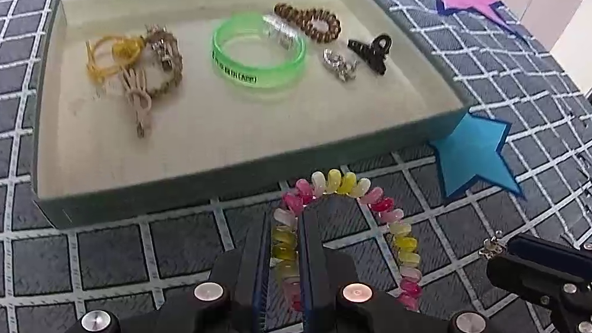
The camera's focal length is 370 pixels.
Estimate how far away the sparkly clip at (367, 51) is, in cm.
32.3
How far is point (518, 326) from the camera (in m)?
0.174
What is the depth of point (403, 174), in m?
0.239
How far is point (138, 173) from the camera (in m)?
0.202
